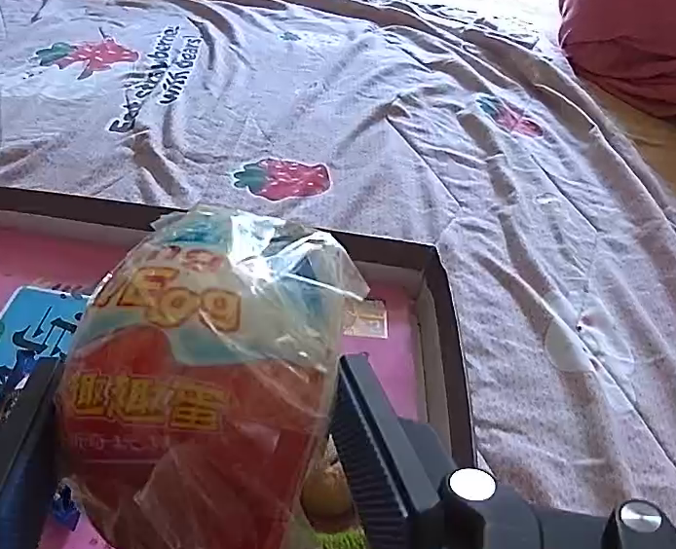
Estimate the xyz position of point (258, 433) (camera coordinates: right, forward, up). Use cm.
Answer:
(-1.1, 8.9, -2.4)

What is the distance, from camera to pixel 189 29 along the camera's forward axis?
0.657 m

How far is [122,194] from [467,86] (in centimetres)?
39.8

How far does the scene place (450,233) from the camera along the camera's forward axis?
0.423 metres

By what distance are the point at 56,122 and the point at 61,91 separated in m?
0.063

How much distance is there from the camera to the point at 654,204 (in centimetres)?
45.9

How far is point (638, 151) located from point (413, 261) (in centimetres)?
40.2

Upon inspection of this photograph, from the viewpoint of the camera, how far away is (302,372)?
0.096 m

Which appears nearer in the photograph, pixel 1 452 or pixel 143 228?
pixel 1 452

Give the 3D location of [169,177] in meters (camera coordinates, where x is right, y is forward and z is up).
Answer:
(-0.123, 0.423, 0.071)

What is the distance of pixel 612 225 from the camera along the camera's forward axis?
18.38 inches

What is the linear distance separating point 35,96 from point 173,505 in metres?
0.511

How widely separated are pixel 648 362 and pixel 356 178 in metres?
0.256

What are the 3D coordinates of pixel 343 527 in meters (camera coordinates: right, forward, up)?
(0.006, 0.217, -0.097)

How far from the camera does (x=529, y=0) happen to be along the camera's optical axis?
114.2 centimetres

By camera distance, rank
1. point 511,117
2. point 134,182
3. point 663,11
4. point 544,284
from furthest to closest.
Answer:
point 663,11 > point 511,117 > point 134,182 > point 544,284

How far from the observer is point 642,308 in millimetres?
385

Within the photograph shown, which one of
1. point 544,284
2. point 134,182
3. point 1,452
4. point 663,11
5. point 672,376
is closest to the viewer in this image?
point 1,452

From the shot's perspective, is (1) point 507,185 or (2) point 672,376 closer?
(2) point 672,376

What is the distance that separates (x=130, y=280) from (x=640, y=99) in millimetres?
795

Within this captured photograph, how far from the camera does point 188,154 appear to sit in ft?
1.480

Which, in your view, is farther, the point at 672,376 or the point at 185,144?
the point at 185,144

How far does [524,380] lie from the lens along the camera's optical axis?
0.324 metres
